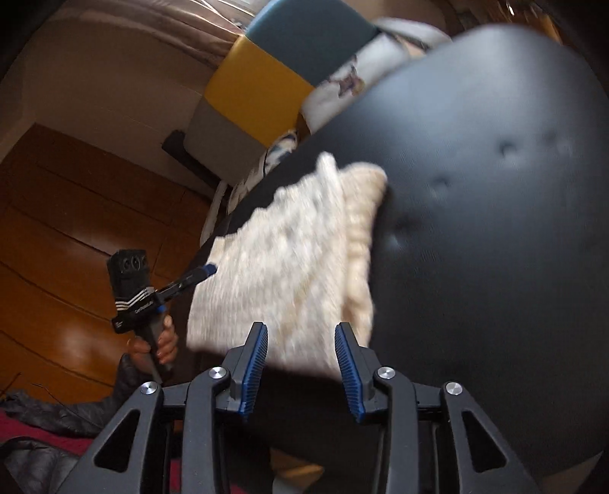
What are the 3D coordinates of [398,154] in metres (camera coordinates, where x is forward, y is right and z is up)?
(0.224, 0.110, 0.120)

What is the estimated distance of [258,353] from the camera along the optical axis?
93mm

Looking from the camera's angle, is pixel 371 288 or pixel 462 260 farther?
pixel 371 288

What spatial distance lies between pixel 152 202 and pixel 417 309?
168.1 centimetres

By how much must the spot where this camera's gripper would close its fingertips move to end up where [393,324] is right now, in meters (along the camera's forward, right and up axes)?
(0.036, 0.071, -0.011)

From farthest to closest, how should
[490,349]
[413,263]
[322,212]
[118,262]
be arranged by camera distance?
[118,262], [322,212], [413,263], [490,349]

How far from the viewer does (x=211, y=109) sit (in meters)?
0.86

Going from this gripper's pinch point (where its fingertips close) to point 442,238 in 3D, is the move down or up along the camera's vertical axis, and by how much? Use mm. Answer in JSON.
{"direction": "up", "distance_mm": 55}

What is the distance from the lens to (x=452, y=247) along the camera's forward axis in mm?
147

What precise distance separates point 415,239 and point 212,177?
4.317 ft

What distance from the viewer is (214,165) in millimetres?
1130

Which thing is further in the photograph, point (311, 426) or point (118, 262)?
point (118, 262)

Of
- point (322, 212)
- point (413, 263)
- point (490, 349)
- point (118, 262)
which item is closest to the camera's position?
point (490, 349)

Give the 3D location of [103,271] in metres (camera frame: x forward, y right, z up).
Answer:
(1.025, -1.151, -0.050)

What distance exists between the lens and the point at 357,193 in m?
0.21

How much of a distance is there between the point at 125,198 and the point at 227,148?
84.0 cm

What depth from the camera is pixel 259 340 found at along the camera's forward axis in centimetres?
10.0

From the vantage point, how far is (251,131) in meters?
0.93

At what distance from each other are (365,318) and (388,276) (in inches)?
1.63

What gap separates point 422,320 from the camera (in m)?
0.15

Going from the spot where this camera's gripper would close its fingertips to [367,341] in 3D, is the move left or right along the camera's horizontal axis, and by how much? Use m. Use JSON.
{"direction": "right", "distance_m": 0.051}

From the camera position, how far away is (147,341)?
0.31 m

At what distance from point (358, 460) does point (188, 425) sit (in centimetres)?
15.7

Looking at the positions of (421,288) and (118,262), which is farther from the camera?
(118,262)

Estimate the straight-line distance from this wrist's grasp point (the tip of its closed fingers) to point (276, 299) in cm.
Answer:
10.5

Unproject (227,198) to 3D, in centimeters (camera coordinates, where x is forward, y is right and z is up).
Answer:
(115.8, -37.5, 33.7)

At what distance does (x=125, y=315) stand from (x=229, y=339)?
175mm
